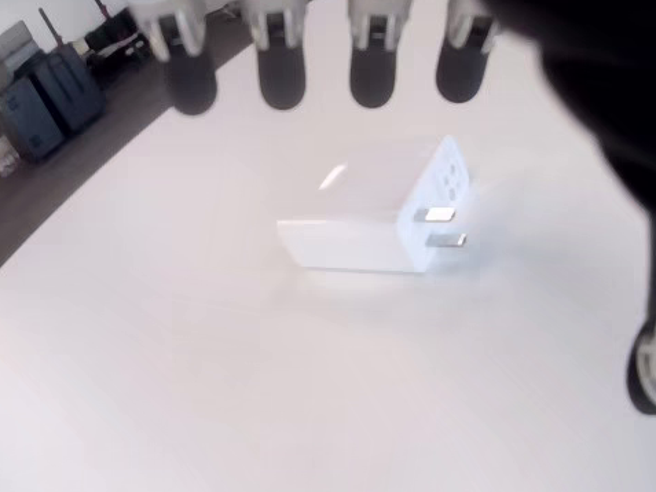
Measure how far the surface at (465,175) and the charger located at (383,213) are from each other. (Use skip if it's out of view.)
roughly 5.6 cm
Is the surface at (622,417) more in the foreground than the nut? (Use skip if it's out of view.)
skip
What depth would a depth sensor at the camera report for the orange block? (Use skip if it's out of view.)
skip
